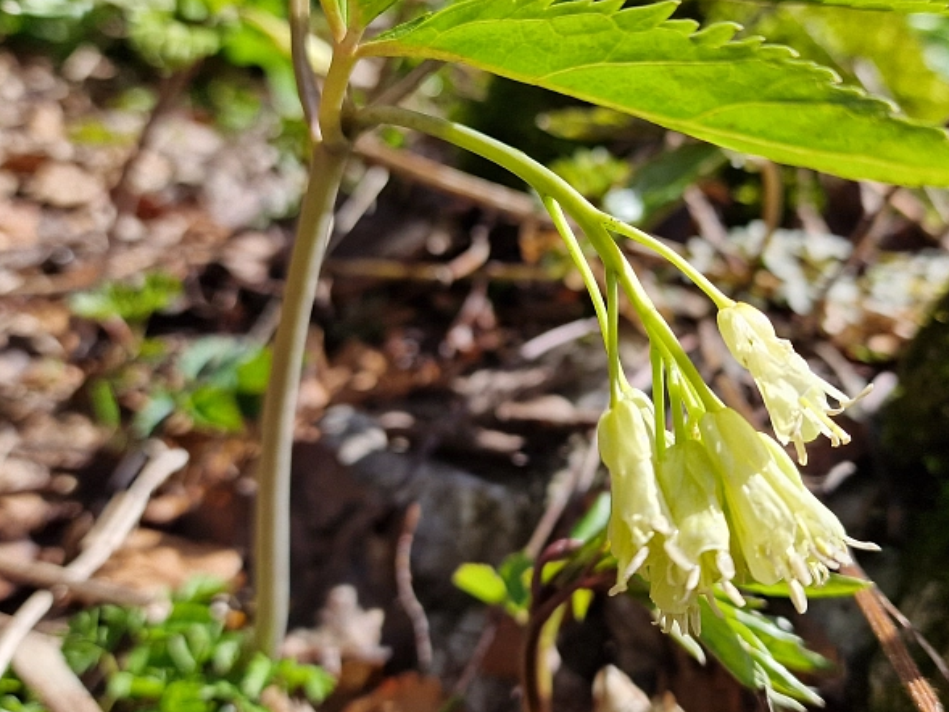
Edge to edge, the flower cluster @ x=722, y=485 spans 29mm.
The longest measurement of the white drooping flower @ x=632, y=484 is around 21mm.
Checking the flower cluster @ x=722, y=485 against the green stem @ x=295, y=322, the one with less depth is the flower cluster.
